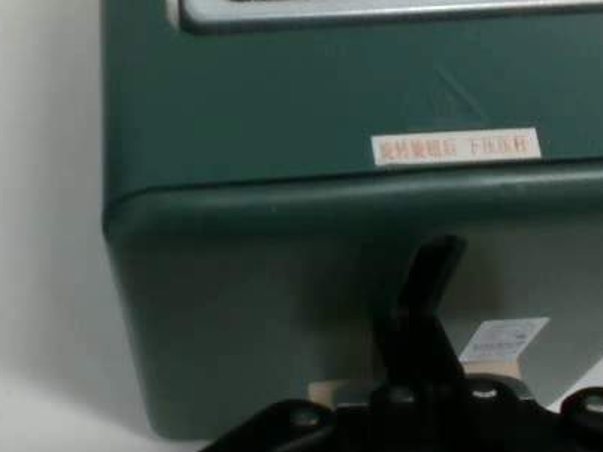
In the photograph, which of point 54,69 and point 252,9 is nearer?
point 252,9

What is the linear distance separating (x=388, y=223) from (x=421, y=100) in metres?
0.02

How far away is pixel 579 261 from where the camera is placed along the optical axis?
186 millimetres

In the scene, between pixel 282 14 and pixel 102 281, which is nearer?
pixel 282 14

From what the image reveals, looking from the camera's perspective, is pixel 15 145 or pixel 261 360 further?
pixel 15 145

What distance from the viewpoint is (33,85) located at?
35.5 centimetres

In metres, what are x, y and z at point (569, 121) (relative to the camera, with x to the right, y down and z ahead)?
(0.048, -0.019, 0.167)

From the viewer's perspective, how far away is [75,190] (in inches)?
13.18

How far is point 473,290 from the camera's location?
19.2 cm

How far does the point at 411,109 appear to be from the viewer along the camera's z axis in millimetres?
165

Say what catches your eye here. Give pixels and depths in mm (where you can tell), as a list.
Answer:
- beige lever knob [339,391]
- toaster [415,215]: 162 mm

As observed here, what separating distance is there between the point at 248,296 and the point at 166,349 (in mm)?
34

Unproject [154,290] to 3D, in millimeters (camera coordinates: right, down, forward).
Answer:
(-29, 13, 175)

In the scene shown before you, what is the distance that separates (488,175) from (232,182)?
4.5 cm

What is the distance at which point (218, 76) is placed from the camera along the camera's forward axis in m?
0.17

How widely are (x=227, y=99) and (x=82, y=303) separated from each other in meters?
0.17

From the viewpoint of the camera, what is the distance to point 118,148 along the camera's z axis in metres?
0.16

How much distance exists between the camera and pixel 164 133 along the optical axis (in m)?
0.16
